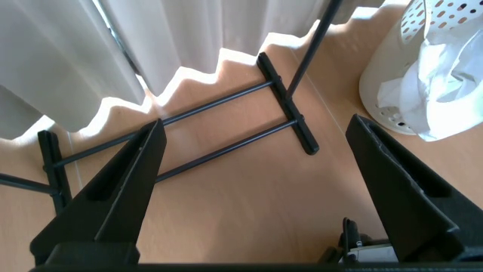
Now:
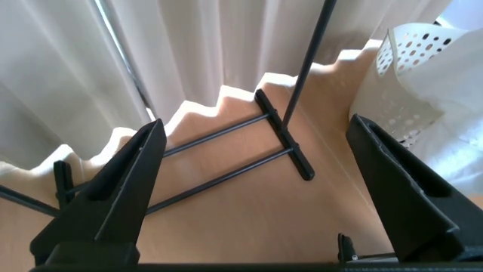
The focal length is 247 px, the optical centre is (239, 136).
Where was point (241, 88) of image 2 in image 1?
[243, 51]
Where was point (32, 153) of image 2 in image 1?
[13, 124]
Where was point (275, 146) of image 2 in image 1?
[278, 117]
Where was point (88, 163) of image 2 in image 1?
[76, 135]
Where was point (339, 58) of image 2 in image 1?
[353, 17]
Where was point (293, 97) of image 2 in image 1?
[301, 67]
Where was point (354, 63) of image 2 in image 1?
[369, 22]
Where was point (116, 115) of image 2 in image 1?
[103, 84]
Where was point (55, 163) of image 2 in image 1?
[39, 133]
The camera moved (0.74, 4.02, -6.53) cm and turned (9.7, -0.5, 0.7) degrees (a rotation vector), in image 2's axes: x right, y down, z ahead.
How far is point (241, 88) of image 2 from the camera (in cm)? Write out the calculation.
Same point in image 1: (243, 51)
Lens distortion: small
With the camera's turn undone = (243, 51) rotated by (-9.7, 0.5, -0.7) degrees = (244, 96)
Disparity in y = 96 - 88 = 8 px, too small to triangulate
Depth by eye ≈ 100.7 cm
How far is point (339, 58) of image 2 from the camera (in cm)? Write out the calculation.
Same point in image 1: (353, 17)
Lens distortion: small
With the camera's turn undone = (353, 17) rotated by (-9.7, 0.5, -0.7) degrees = (347, 63)
Disparity in x = 347 - 339 = 8 px, too small to triangulate
Depth by eye ≈ 116.7 cm
